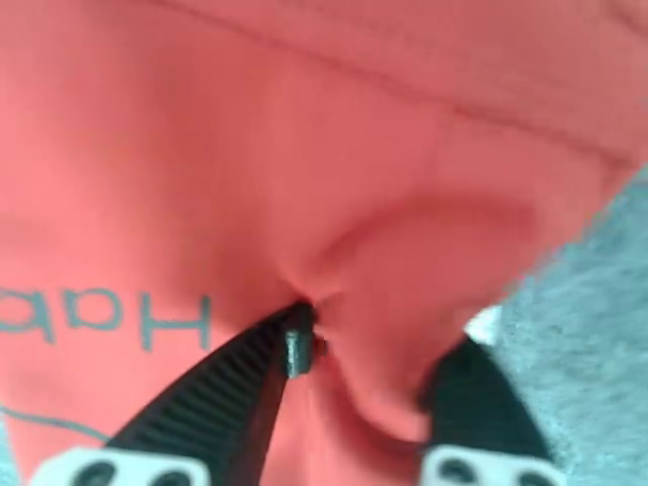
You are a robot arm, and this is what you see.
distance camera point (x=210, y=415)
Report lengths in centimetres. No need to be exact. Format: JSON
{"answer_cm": 9}
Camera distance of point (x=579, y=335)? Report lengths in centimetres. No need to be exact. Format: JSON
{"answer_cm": 12}
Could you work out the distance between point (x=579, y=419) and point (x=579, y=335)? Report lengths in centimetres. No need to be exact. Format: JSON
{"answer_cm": 3}
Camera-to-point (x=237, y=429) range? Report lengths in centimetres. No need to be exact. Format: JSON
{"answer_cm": 9}
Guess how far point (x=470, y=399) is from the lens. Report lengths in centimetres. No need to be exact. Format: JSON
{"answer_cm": 9}
